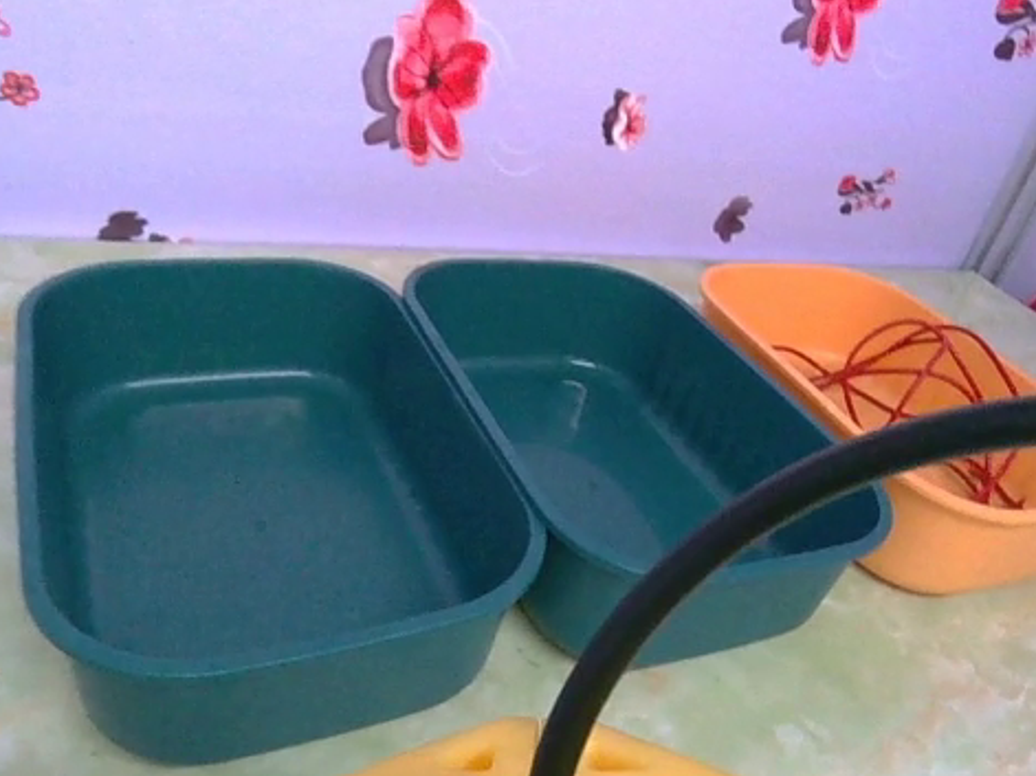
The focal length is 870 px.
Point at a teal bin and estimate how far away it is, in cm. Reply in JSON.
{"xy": [282, 544], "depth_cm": 35.8}
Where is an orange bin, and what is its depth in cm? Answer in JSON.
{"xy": [953, 544], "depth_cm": 38.7}
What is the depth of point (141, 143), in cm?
55.7
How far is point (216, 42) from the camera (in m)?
0.539
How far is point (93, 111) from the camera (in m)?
0.537
